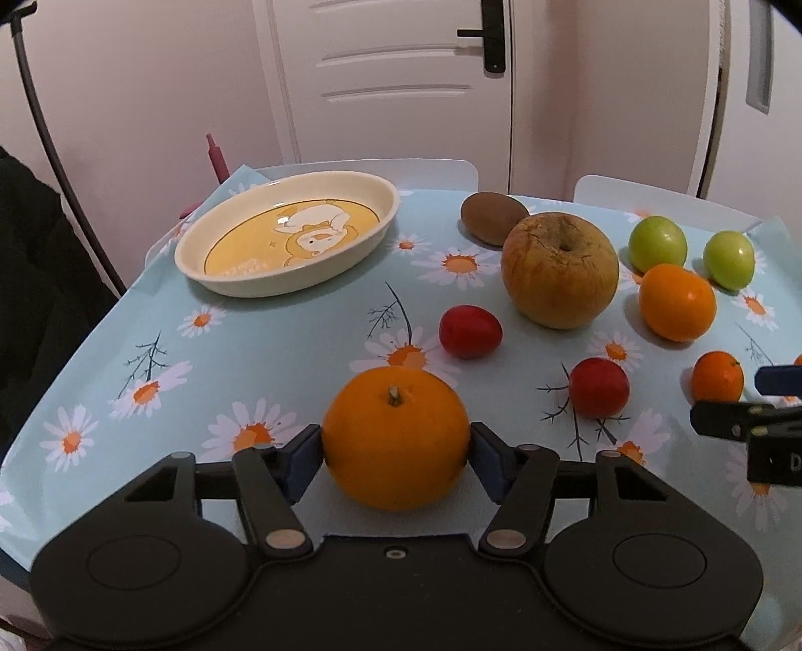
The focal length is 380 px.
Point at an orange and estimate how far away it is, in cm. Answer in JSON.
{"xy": [396, 428], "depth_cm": 12.5}
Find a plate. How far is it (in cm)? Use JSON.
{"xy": [285, 236], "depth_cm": 32.3}
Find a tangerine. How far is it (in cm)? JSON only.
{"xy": [717, 378], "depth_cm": 15.3}
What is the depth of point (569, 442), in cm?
16.7
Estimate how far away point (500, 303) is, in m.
0.24
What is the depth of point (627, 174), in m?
0.56
